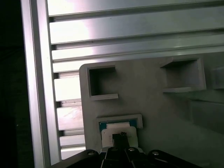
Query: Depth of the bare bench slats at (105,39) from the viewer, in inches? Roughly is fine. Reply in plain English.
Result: The depth of the bare bench slats at (105,39) is 8 inches.
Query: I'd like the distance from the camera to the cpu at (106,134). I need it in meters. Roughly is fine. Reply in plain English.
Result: The cpu at (106,134) is at a depth of 0.17 meters.
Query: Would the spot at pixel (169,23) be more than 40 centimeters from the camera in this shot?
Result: no
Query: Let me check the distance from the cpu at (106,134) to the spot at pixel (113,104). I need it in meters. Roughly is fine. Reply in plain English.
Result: The cpu at (106,134) and the spot at pixel (113,104) sit about 0.04 meters from each other.
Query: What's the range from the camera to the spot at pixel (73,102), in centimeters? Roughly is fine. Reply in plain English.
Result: Measured from the camera, the spot at pixel (73,102) is 19 centimeters away.
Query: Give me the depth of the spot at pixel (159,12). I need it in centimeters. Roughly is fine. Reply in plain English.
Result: In camera coordinates, the spot at pixel (159,12) has a depth of 19 centimeters.
